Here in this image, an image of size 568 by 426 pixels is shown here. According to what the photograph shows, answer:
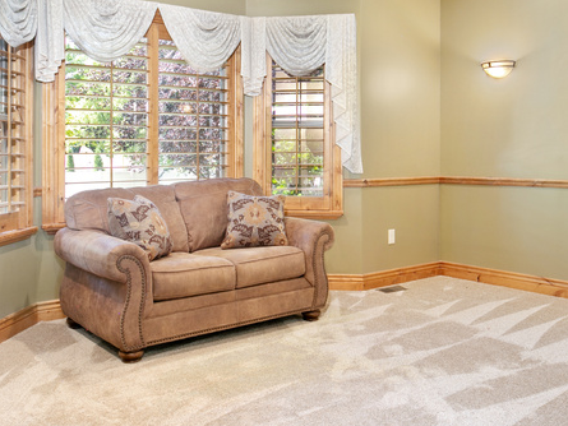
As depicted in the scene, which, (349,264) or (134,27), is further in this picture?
(349,264)

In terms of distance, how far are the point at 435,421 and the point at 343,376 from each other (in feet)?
1.94

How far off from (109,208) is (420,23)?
325cm

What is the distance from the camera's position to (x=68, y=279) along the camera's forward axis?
377cm

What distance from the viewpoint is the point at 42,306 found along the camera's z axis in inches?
159

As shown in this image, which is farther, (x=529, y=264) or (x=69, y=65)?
(x=529, y=264)

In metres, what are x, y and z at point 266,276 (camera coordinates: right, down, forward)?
(-0.12, 0.39, 3.80)

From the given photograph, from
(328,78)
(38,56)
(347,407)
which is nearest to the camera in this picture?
(347,407)

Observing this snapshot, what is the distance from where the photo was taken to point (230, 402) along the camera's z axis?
9.18ft

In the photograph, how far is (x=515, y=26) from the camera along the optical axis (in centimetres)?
494

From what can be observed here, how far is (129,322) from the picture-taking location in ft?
10.6

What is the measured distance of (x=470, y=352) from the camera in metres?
3.52

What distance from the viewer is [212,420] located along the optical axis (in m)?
2.62

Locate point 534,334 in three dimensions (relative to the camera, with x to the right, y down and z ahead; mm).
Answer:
(1534, 740, 3877)

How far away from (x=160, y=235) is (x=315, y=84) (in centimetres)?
200

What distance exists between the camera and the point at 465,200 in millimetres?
5395

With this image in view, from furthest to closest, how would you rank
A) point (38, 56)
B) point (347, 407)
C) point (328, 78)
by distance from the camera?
point (328, 78) > point (38, 56) > point (347, 407)

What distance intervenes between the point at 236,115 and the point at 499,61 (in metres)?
2.21

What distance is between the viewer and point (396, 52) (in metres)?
5.07

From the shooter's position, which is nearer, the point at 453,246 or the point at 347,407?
the point at 347,407

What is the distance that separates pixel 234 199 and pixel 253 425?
194 cm

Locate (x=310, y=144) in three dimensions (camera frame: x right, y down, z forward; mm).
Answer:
(210, -574, 4930)

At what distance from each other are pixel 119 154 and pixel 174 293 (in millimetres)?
1393
